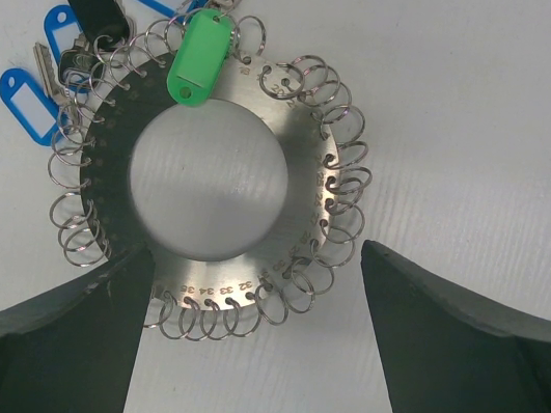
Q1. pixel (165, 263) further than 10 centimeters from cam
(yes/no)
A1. Yes.

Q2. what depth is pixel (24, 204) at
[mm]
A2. About 220 millimeters.

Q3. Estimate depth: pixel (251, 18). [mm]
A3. About 203 millimeters.

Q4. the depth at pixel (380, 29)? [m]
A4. About 0.206 meters.

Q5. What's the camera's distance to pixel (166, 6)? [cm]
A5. About 20.9 centimeters.

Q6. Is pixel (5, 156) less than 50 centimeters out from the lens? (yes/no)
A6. Yes.

